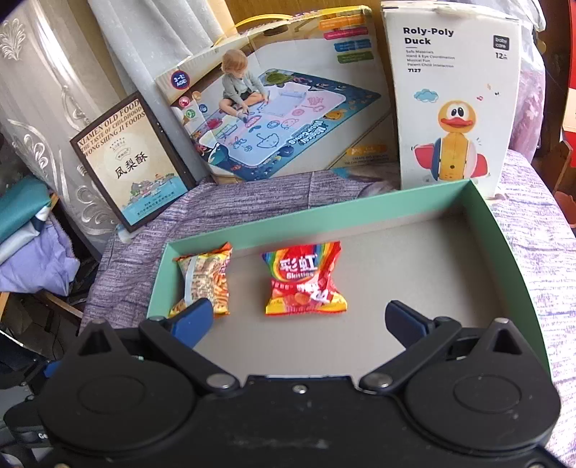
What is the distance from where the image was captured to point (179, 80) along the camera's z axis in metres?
0.302

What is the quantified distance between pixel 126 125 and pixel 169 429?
47.7 cm

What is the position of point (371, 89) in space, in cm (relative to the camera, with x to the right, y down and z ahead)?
(9.2, -18.5, 28.9)

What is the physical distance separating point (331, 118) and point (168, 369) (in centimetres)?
34.7

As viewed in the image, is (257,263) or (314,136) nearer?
(257,263)

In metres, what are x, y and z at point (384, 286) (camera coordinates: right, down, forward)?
(0.088, 0.050, 0.260)

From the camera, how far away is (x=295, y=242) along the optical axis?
0.315 meters

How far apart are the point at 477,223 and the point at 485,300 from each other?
0.083 m

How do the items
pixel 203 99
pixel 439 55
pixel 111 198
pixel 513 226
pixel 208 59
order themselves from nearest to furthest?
1. pixel 439 55
2. pixel 513 226
3. pixel 208 59
4. pixel 203 99
5. pixel 111 198

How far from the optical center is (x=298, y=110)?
330 mm

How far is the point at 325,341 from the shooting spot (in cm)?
24.5

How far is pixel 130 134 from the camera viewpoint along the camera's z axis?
14.57 inches

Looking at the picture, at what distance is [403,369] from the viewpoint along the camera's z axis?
0.058 meters

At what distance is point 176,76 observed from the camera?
0.972 feet

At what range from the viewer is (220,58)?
0.908 feet

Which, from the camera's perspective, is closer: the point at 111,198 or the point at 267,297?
the point at 267,297

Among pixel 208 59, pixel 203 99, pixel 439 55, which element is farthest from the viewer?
pixel 203 99

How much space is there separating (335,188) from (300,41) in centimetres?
20.4

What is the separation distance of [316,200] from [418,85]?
0.671ft

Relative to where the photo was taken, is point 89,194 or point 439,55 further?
point 89,194

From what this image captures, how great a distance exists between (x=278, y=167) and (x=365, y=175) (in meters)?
0.137

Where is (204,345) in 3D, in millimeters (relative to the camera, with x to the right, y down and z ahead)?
(-108, 123, 277)

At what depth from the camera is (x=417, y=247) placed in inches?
10.79
